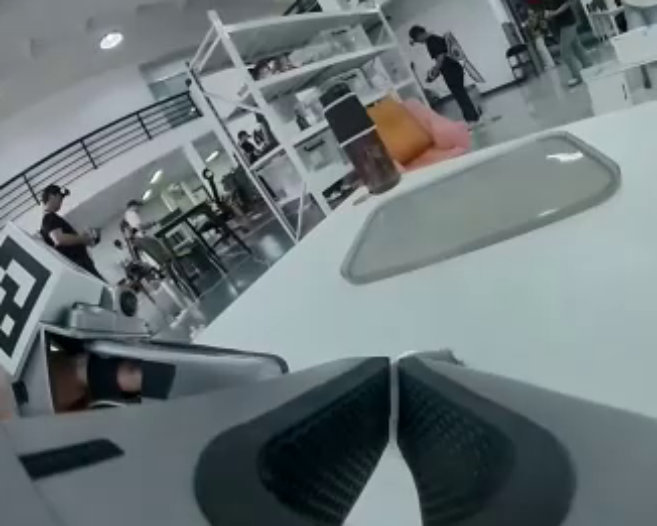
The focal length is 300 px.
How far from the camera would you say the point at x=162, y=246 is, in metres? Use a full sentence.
Looking through the camera, the point at x=162, y=246 is about 2.85 m away.
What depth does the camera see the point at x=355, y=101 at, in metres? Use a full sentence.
In camera coordinates, the point at x=355, y=101 has a depth of 0.59 m.
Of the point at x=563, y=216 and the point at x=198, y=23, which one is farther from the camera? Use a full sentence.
Ranking the point at x=198, y=23 and the point at x=563, y=216 by depth, the farther comes out as the point at x=198, y=23.
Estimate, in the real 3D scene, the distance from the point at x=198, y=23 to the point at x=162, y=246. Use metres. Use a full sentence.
As the crow flies, the point at x=198, y=23 to the point at x=162, y=246 is 6.61 m.
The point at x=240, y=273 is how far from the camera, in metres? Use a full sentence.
The z-distance from the camera to the point at x=240, y=273 is 3.07 m.
